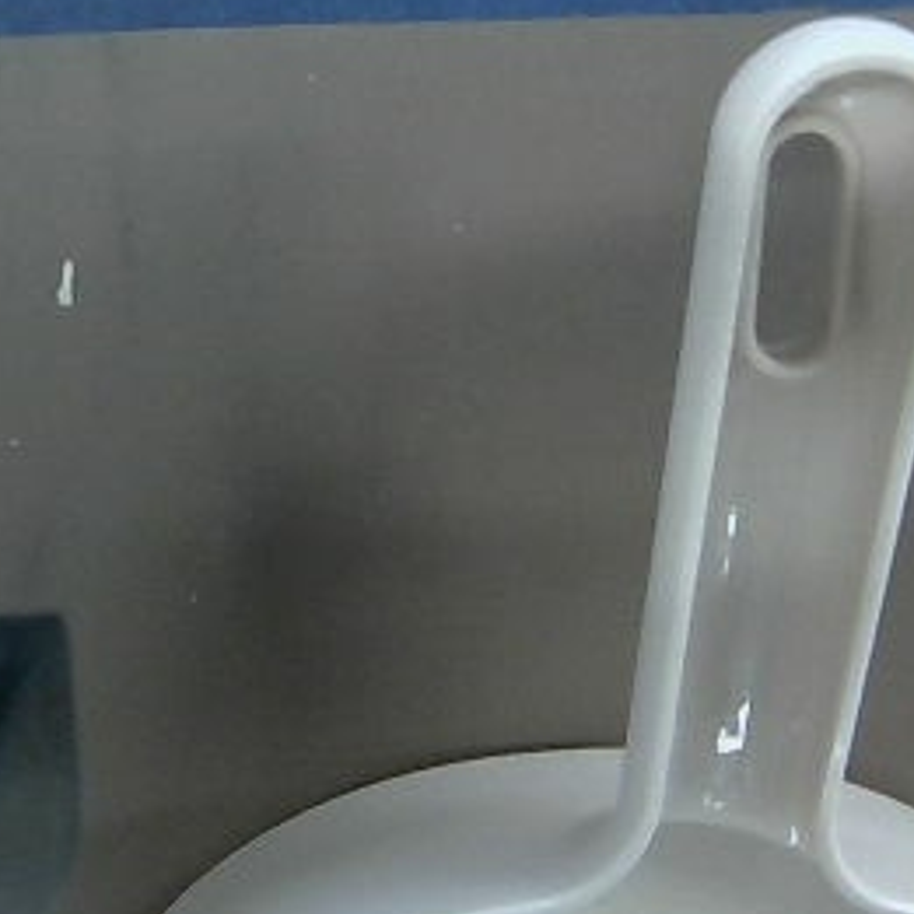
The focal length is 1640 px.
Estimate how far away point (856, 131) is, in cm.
29.1
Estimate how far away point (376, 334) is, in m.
0.29
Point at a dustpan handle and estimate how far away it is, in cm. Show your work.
Position in the image: (800, 393)
Edge pixels: (748, 823), (863, 22)
Size in the image = √((863 − 748)² + (823 − 22)²) = 809 px
True size ≈ 15.0 cm
Depth = focal length × true size / size in the image = 1640 × 15.0 / 809 = 30.4 cm
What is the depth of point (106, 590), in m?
0.29
